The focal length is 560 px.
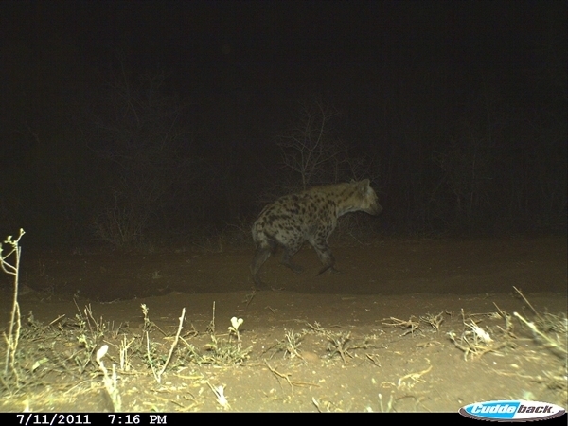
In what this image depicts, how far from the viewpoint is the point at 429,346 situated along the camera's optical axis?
4.43 m

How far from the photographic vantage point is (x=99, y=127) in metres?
17.1

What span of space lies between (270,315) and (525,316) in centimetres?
311

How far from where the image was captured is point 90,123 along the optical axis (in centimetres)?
1772

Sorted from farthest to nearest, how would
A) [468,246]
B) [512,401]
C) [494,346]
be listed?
1. [468,246]
2. [494,346]
3. [512,401]

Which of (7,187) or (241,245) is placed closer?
(241,245)

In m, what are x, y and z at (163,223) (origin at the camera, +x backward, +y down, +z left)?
(-19.56, 0.38, 4.18)

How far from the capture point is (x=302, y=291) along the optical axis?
32.1 ft

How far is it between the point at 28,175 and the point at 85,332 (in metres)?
19.8

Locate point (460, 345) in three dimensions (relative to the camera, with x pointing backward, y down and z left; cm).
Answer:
(-418, 98, -131)

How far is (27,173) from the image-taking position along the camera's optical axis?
23.0m

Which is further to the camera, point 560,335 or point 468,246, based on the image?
point 468,246

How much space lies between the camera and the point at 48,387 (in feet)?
12.7

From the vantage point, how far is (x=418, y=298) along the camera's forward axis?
25.8 ft

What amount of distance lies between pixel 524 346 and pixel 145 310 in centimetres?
295

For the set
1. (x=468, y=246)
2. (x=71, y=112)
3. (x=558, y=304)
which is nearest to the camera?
(x=558, y=304)

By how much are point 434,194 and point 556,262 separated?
11.7m

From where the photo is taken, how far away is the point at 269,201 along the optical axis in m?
15.7

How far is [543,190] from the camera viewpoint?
66.9 feet

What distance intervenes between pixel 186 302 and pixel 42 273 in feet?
14.9

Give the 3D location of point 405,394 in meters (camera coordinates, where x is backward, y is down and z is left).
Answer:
(-3.59, 1.15, -0.77)

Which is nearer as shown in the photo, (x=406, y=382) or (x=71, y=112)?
(x=406, y=382)

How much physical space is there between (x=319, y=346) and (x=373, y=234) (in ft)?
35.1
